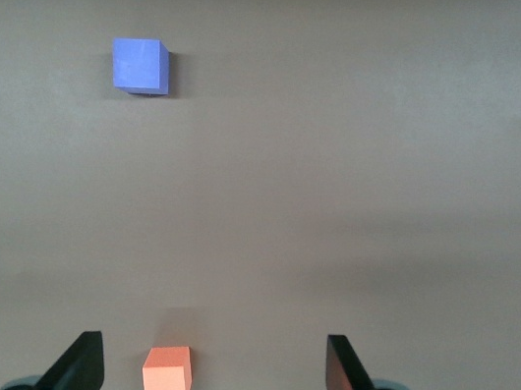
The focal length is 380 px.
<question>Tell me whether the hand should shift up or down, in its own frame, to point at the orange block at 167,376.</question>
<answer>Down.</answer>
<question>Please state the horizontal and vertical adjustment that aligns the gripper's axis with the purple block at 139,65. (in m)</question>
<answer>Left 0.118 m, up 0.196 m.</answer>
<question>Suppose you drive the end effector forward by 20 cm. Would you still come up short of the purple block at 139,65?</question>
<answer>Yep.</answer>
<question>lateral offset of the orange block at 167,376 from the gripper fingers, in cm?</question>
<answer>Left 9.6 cm.</answer>
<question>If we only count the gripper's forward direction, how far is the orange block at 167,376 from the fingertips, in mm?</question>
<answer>362 mm.</answer>
